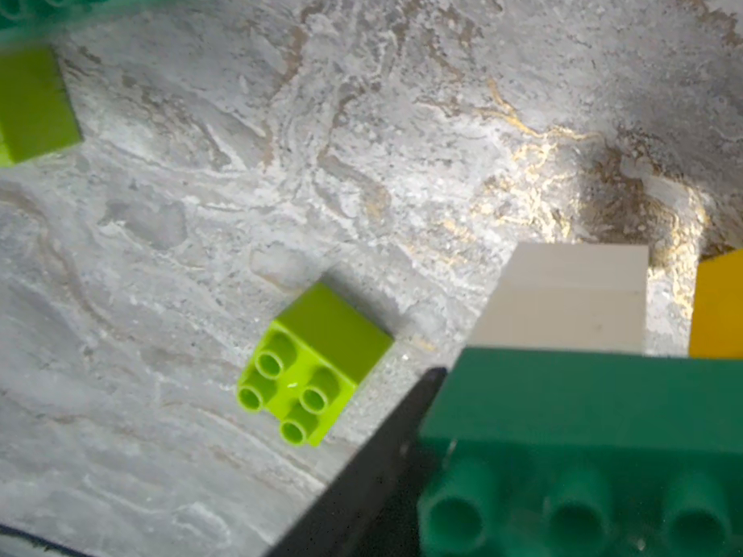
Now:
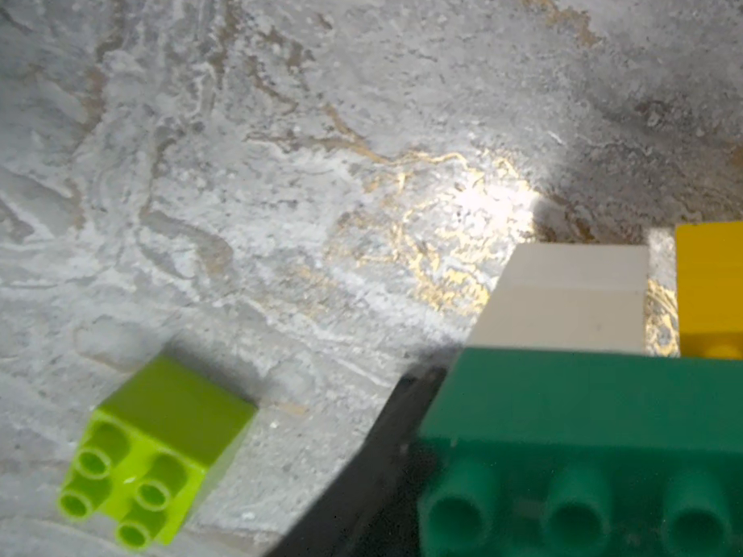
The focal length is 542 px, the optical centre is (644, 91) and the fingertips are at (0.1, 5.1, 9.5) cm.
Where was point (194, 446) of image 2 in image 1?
[347, 364]
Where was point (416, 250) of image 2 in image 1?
[550, 216]
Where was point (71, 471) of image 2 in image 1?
[248, 369]
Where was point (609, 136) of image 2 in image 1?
[742, 132]
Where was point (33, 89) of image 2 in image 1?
[246, 41]
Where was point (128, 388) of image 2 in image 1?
[294, 306]
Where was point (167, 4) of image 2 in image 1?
out of view
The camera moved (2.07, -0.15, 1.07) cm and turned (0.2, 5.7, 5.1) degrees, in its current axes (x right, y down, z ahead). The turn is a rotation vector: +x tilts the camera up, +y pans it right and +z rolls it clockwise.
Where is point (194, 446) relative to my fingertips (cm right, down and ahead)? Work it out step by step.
In image 1: (347, 364)
Lens distortion: small
Corrected for the turn = (347, 364) rotated by (-0.2, -5.7, -5.1) degrees = (300, 412)
Parallax in x = 300 - 194 = 106 px
Pixels from centre = 300 - 644 = -344 px
Depth = (focal length * move right - pixels from centre * move ahead) / parallax = (542 * 2.07 - (-344) * 1.07) / 106 = (1121.94 - (-368.08)) / 106 = 1490.02 / 106 = 14.1 cm
Right of the camera ≈ -11.7 cm
Down from the camera ≈ 8.7 cm
From the fingertips = (right, down, depth) - fingertips = (-11.7, 8.7, 14.1) - (0.1, 5.1, 9.5) = (-11.8, 3.6, 4.6) cm
Is that point where the fingertips would close? no
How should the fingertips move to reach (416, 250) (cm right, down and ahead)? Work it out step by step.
In image 1: (550, 216)
Lens distortion: small
Corrected for the turn = (550, 216) rotated by (-0.2, -5.7, -5.1) degrees = (505, 231)
Parallax in x = 505 - 416 = 89 px
Pixels from centre = 505 - 644 = -139 px
Depth = (focal length * move right - pixels from centre * move ahead) / parallax = (542 * 2.07 - (-139) * 1.07) / 89 = (1121.94 - (-148.73)) / 89 = 1270.67 / 89 = 14.3 cm
Right of the camera ≈ -6.0 cm
Down from the camera ≈ 3.9 cm
From the fingertips = (right, down, depth) - fingertips = (-6.0, 3.9, 14.3) - (0.1, 5.1, 9.5) = (-6.1, -1.2, 4.8) cm
Is that point where the fingertips would close? no
